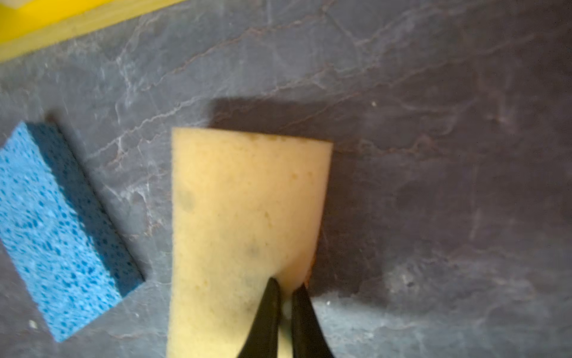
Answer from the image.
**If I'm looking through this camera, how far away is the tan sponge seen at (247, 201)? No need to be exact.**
About 3in.

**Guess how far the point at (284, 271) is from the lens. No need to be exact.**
About 3in.

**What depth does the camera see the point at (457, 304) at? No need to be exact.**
About 3in.

